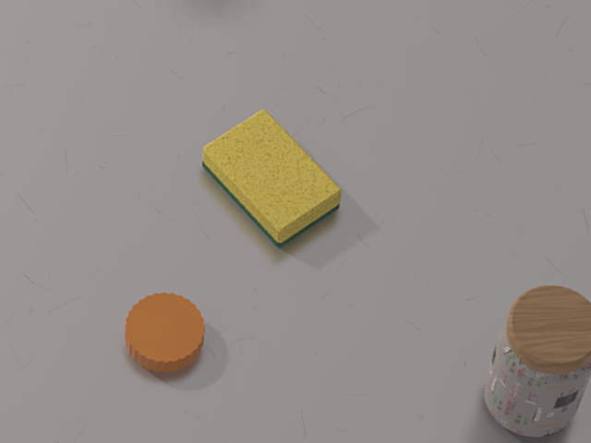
The jar at [540, 362] and the cap at [164, 332]: distance?

0.28 m

I need the actual distance from the sponge at [271, 178] to the surface at [524, 431], not the on-screen one.

0.27 m

Compute the depth of the cap at [164, 332] in camera coordinates.

1.67 m

Give me the range from the camera to the sponge at [271, 178].

1.74 m

